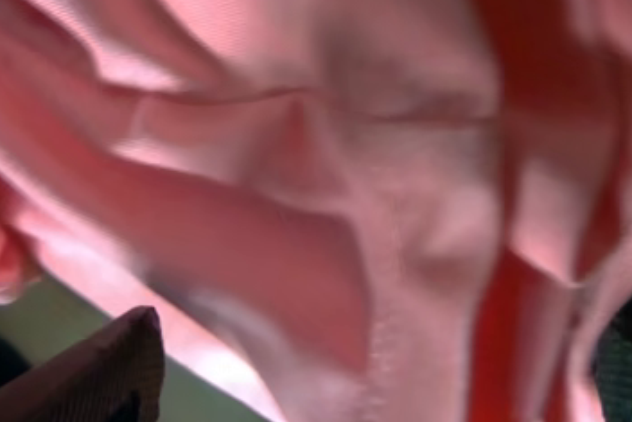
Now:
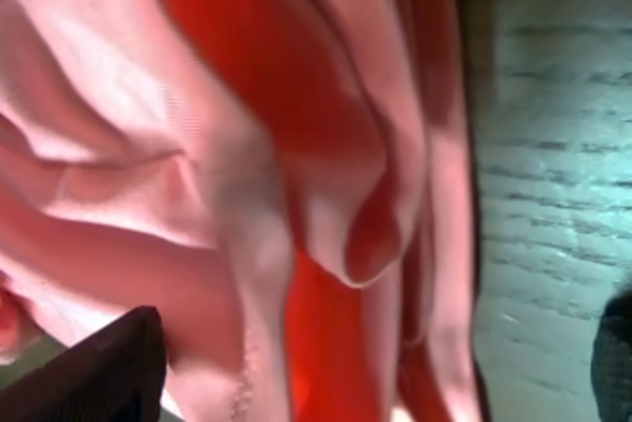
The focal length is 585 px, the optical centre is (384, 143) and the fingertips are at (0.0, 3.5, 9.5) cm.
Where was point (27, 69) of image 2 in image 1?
out of view
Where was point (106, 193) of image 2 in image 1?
[195, 134]
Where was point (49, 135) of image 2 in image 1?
[121, 54]
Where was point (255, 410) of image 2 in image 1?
out of view
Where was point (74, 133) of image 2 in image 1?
[154, 54]
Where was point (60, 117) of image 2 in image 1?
[136, 32]
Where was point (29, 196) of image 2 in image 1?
[90, 129]
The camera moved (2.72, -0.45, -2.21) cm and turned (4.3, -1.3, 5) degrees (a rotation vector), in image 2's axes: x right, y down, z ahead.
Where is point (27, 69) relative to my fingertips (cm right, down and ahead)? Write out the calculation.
Same point in image 1: out of view, so can't triangulate
Depth ≈ 10.5 cm
Right of the camera = (x − centre x) × depth / focal length = (27 − 384) × 10.5 / 585 = -6.4 cm
Down from the camera = (y − centre y) × depth / focal length = (69 − 143) × 10.5 / 585 = -1.3 cm
From the fingertips = (right, down, depth) − fingertips = (-6.4, -1.3, 10.5) − (0.0, 3.5, 9.5) = (-6.4, -4.8, 1.0) cm
Between the fingers? no
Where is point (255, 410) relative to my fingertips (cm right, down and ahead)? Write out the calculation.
Same point in image 1: out of view, so can't triangulate
Depth ≈ 8.8 cm
Right of the camera = (x − centre x) × depth / focal length = (255 − 384) × 8.8 / 585 = -1.9 cm
Down from the camera = (y − centre y) × depth / focal length = (410 − 143) × 8.8 / 585 = 4.0 cm
From the fingertips = (right, down, depth) − fingertips = (-1.9, 4.0, 8.8) − (0.0, 3.5, 9.5) = (-1.9, 0.5, -0.7) cm
Between the fingers? yes
